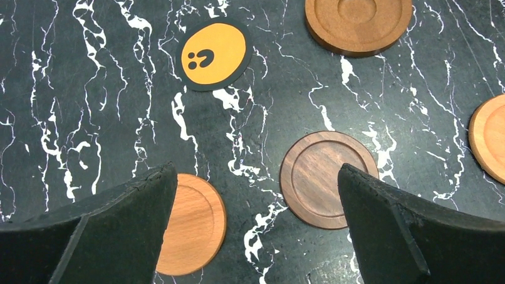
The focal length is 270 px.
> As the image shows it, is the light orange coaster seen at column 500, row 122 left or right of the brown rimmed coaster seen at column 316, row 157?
Right.
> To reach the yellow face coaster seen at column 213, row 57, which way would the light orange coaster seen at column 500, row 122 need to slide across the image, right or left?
Left.
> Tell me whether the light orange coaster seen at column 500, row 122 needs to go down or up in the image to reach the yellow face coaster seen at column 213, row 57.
Up.
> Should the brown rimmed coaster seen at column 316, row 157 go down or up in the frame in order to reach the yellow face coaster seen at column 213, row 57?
Up.
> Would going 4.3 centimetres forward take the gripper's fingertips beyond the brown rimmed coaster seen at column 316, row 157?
No.
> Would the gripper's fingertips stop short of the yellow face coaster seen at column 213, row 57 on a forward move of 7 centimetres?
Yes.
